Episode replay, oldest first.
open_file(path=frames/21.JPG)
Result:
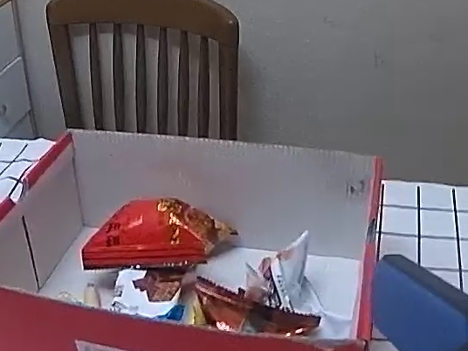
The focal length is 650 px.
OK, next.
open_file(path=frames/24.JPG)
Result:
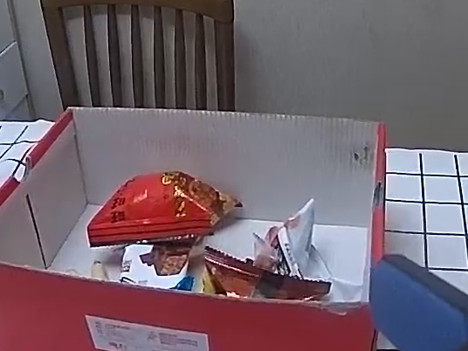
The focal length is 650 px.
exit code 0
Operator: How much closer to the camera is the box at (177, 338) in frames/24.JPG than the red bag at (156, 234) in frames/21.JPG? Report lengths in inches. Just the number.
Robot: 5.1
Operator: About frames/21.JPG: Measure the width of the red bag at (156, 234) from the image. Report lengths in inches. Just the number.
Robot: 2.2
